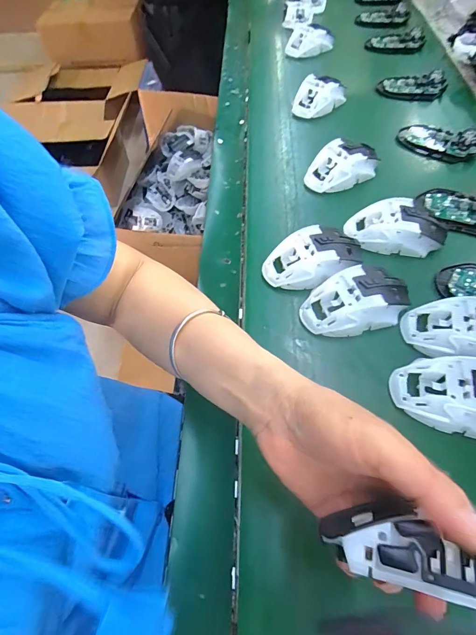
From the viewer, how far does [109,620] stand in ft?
0.610

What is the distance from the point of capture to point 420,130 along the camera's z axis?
528mm

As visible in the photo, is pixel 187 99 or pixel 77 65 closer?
pixel 187 99

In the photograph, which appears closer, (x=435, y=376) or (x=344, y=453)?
(x=344, y=453)

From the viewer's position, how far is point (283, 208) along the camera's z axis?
1.518 feet

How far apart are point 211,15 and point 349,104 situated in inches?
27.31

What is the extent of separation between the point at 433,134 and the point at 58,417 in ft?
2.018

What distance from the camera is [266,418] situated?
0.210 m

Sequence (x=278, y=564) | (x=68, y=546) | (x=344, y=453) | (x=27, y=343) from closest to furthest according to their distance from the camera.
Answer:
(x=344, y=453), (x=27, y=343), (x=68, y=546), (x=278, y=564)

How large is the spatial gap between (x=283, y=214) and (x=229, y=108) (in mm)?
288

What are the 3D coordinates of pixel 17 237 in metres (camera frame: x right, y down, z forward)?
(-0.119, -0.043, 0.183)

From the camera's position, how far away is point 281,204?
1.538 feet

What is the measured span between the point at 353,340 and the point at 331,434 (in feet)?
0.689

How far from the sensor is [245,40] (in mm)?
736

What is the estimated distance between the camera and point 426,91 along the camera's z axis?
58.6 cm

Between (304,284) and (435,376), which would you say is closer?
(435,376)

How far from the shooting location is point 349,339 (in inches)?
14.55

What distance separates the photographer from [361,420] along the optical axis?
6.71 inches

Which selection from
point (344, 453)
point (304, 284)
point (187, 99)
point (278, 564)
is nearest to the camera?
point (344, 453)

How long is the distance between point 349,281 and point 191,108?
87.3 centimetres

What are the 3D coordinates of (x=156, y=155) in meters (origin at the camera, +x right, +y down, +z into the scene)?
(-0.264, -0.522, 1.094)

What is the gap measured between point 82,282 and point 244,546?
0.256 meters

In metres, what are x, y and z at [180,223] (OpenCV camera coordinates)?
(-0.169, -0.275, 0.995)
